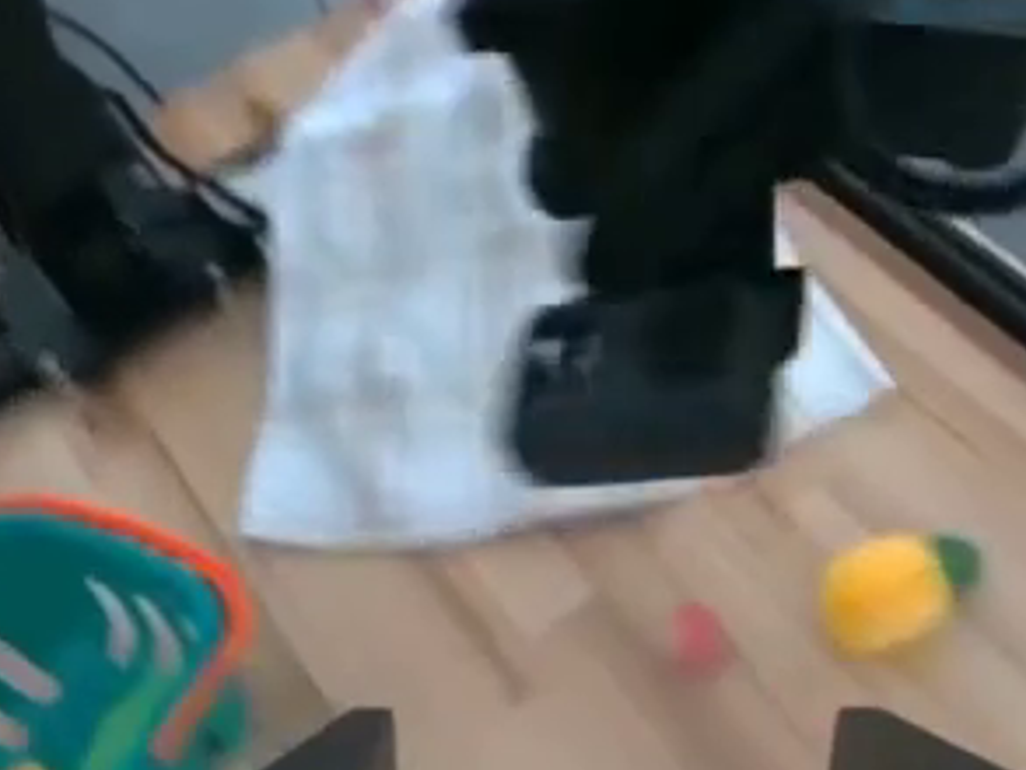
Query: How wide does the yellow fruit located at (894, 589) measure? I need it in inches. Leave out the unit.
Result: 2.5
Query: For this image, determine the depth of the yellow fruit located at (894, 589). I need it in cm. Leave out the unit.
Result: 47.7
